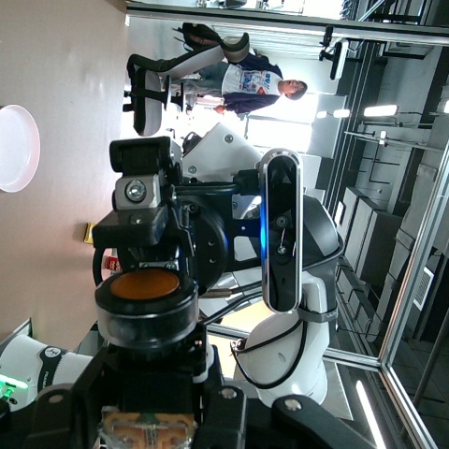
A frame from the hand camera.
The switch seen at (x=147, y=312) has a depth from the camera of 130 millimeters.
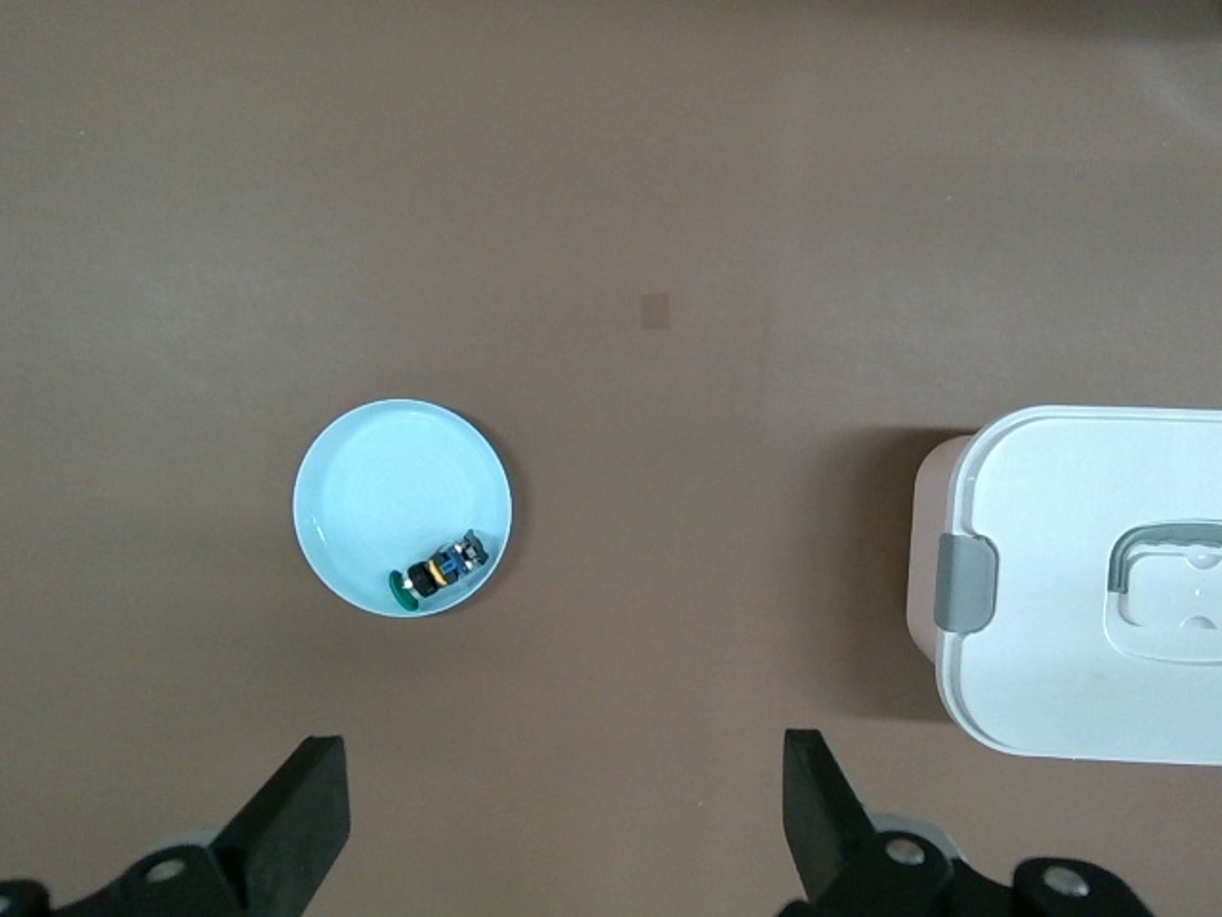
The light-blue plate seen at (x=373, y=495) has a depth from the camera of 635 millimeters.
